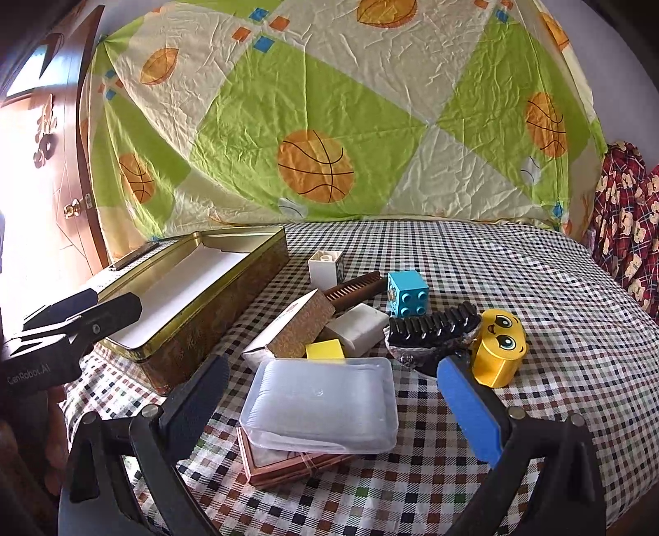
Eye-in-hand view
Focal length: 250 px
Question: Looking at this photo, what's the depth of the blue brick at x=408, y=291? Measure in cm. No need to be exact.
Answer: 23 centimetres

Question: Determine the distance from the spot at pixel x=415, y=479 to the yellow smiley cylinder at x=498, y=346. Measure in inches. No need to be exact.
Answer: 4 inches

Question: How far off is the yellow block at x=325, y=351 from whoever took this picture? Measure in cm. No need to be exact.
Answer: 17 centimetres

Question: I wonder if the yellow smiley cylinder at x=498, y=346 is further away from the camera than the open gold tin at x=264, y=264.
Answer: No

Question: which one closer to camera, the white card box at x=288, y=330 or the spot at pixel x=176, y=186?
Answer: The white card box at x=288, y=330

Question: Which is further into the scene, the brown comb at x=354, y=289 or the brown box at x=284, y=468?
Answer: The brown comb

